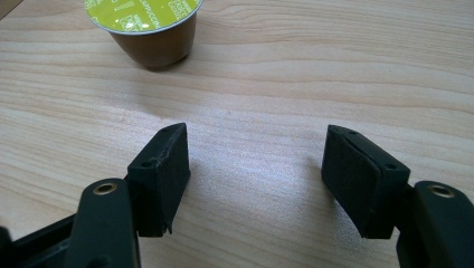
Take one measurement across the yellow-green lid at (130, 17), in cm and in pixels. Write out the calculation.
Physical size: about 4.2 cm
Edges: (89, 17), (188, 17)
Size in pixels = 188 - 89 = 99 px
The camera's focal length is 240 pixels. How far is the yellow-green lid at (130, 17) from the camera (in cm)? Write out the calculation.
Distance = focal length * physical size / size in pixels = 240 * 4.2 / 99 = 10.2 cm
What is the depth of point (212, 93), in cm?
12.9
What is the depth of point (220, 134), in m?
0.117
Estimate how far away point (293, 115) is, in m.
0.123
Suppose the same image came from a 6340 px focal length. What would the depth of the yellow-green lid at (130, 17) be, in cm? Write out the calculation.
Distance = focal length * physical size / size in pixels = 6340 * 4.2 / 99 = 269.0 cm
